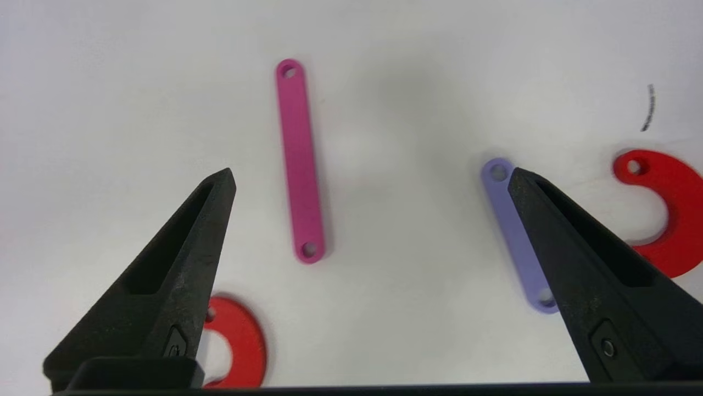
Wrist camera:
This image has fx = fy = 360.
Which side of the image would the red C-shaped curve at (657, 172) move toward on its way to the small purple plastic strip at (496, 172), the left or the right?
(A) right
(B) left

(B) left

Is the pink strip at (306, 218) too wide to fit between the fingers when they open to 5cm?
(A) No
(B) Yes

(A) No

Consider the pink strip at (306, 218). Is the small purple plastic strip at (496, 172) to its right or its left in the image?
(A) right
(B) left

(A) right

